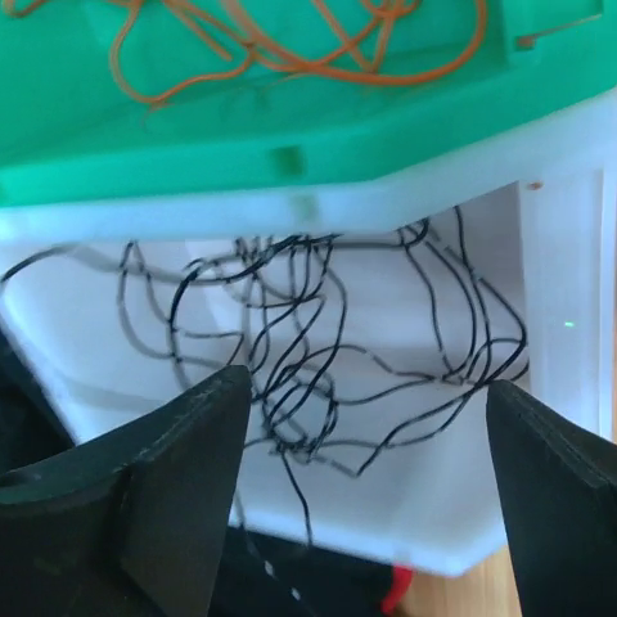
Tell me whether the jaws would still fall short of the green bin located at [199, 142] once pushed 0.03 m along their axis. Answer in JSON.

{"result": false}

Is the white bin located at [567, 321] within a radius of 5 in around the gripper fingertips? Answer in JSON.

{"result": true}

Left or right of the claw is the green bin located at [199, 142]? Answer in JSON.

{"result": "left"}

